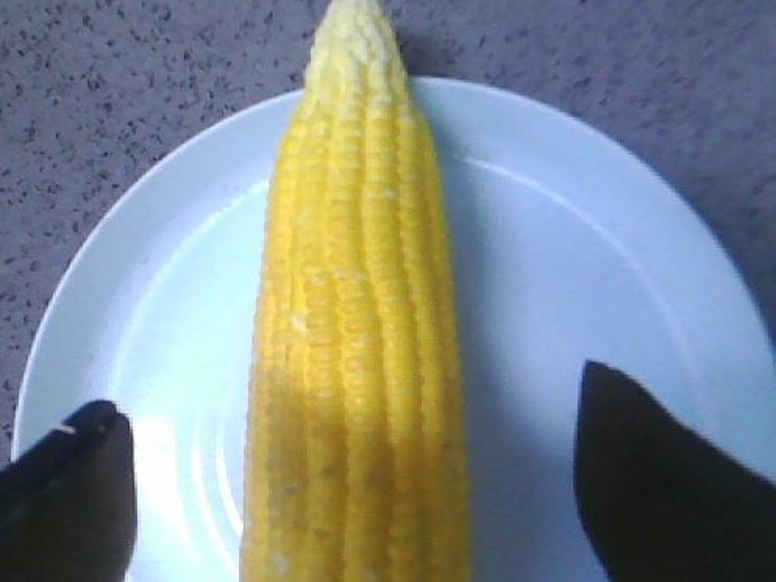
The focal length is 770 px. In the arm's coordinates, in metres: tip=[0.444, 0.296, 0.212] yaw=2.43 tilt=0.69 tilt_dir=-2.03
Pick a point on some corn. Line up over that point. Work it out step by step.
Corn: at (358, 354)
Where the gripper would land: (405, 459)
Offset right in the image ~ -0.008 m
Offset up in the image ~ 0.020 m
Image right, in the arm's axes = (cos(yaw), sin(yaw)) = (cos(2.43), sin(2.43)) = (-0.757, 0.653)
Image up, in the arm's axes = (-sin(yaw), cos(yaw)) = (-0.653, -0.757)
Move = offset right * image right + offset up * image up = -0.008 * (-0.757, 0.653) + 0.020 * (-0.653, -0.757) = (-0.007, -0.020) m
Target = tip + move = (0.444, 0.296) + (-0.007, -0.020) = (0.437, 0.276) m
Distance to move = sqrt((-0.007)**2 + (-0.020)**2) = 0.021 m
Lined up already (within 0.02 m)? 0.021 >= 0.02, so no
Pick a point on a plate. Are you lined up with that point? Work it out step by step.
Plate: at (584, 244)
Where the gripper would land: (405, 459)
Offset right in the image ~ 0.043 m
Offset up in the image ~ 0.053 m
Image right, in the arm's axes = (cos(yaw), sin(yaw)) = (cos(2.43), sin(2.43)) = (-0.757, 0.653)
Image up, in the arm's axes = (-sin(yaw), cos(yaw)) = (-0.653, -0.757)
Move = offset right * image right + offset up * image up = 0.043 * (-0.757, 0.653) + 0.053 * (-0.653, -0.757) = (-0.067, -0.012) m
Target = tip + move = (0.444, 0.296) + (-0.067, -0.012) = (0.377, 0.284) m
Distance to move = sqrt((-0.067)**2 + (-0.012)**2) = 0.068 m
Lined up (within 0.02 m)? 0.068 >= 0.02, so no
